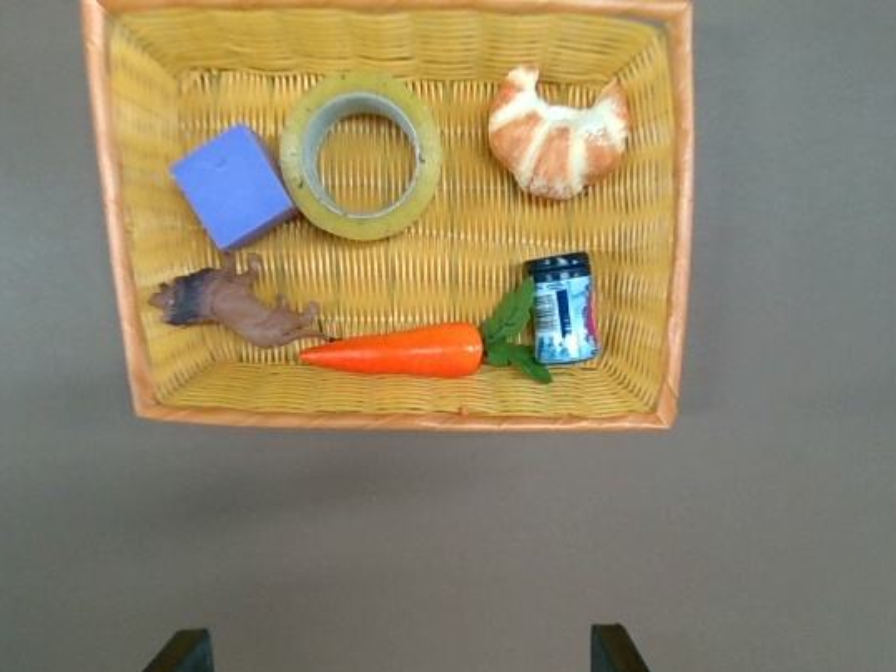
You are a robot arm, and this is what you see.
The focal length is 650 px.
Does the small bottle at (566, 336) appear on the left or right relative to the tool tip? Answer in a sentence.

The small bottle at (566, 336) is positioned to the gripper's right.

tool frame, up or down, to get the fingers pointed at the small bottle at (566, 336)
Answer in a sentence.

In the gripper's own frame, the vertical direction toward the small bottle at (566, 336) is up.

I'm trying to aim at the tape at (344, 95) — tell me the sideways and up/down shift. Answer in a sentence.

The gripper is lined up with the tape at (344, 95) once it moves 5.4 cm left and 23.4 cm up.

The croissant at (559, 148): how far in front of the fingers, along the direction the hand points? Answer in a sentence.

Counting only the direction the gripper points, the croissant at (559, 148) is ahead of the jaw tips by 30.1 cm.

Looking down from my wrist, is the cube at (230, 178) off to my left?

Yes.

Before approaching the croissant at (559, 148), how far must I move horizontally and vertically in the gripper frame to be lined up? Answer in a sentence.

In the gripper's own frame, pointing the fingers straight at the croissant at (559, 148) calls for a shift of 9.2 cm right and 20.0 cm up.

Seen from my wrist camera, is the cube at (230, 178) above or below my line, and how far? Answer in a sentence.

The gripper-frame vertical offset from the gripper line to the cube at (230, 178) comes out to 17.7 cm up.

